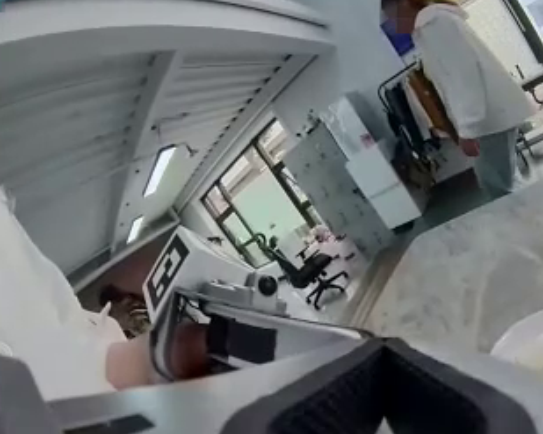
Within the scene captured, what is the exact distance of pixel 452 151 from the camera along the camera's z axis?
2.423 m

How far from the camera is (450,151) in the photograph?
2436mm

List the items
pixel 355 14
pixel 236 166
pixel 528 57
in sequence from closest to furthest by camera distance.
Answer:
pixel 528 57, pixel 355 14, pixel 236 166

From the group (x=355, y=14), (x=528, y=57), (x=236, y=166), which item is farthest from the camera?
(x=236, y=166)

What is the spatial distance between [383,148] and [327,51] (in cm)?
149.3

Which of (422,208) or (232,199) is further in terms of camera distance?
(232,199)

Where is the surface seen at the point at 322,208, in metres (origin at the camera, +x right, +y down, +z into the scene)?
(0.663, -0.117, 3.549)

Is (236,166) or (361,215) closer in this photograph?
(361,215)

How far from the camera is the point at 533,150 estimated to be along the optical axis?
5.935 ft

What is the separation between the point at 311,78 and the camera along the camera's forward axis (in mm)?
3351

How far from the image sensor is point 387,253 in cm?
284.4

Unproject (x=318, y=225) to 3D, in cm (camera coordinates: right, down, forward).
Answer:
(70.9, 13.7, 409.1)

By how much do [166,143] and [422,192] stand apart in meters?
3.404

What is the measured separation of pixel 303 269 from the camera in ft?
11.669

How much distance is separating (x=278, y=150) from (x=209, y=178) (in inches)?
64.09

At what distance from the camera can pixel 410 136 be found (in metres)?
2.496

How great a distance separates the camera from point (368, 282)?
2.738 m

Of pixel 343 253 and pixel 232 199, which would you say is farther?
pixel 232 199

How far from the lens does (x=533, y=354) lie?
0.553ft

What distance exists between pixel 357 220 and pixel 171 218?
163.14 inches

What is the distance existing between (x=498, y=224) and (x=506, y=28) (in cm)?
314.1

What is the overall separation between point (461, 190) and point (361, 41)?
2.150 m

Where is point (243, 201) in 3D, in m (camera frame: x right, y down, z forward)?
(-0.501, -0.277, 4.974)
